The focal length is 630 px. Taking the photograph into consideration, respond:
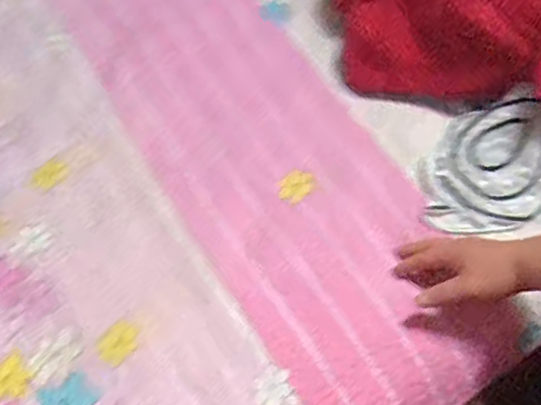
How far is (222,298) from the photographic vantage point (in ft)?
2.19

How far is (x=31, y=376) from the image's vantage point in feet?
2.21

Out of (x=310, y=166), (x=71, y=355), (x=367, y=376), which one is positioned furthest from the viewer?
(x=310, y=166)

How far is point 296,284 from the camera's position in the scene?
0.66m

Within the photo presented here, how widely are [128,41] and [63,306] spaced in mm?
368

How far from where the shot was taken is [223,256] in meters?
0.69

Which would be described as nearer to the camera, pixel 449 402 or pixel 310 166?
pixel 449 402

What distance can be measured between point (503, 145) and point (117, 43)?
0.52m

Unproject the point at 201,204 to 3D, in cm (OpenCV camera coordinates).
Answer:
(-7.1, 0.4, 73.7)

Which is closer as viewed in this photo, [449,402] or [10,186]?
[449,402]

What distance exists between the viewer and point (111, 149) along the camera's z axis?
79.3cm

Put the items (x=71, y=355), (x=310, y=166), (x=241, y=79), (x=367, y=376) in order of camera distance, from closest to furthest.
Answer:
(x=367, y=376) < (x=71, y=355) < (x=310, y=166) < (x=241, y=79)

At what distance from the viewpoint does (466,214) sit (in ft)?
2.18

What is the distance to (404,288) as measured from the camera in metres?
0.64

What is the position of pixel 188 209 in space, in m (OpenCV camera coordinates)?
(-0.084, 0.011, 0.734)

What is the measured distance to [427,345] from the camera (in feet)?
2.05

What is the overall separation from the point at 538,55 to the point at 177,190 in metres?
0.43

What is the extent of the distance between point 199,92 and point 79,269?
0.26 meters

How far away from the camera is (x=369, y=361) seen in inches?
24.33

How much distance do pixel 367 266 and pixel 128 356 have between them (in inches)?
10.14

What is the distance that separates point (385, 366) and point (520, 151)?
27.7cm

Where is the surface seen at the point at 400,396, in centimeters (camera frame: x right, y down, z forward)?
(13.2, 19.7, 60.8)
